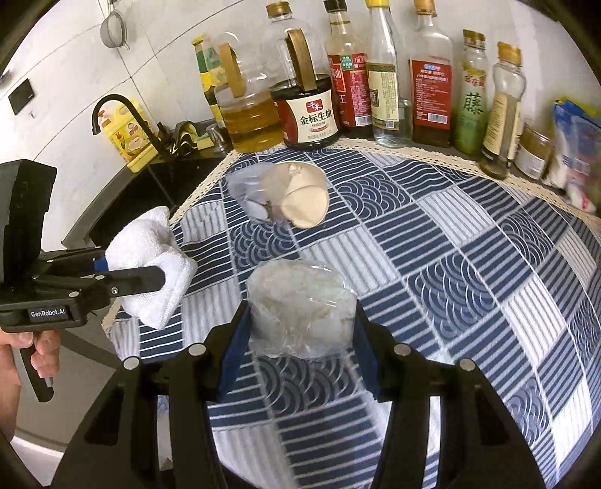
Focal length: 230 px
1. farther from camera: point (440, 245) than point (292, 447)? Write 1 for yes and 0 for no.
1
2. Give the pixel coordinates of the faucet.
(145, 127)
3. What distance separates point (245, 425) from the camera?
About 5.7 inches.
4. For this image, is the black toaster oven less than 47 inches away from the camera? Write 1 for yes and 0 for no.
I don't see the black toaster oven anywhere in the frame.
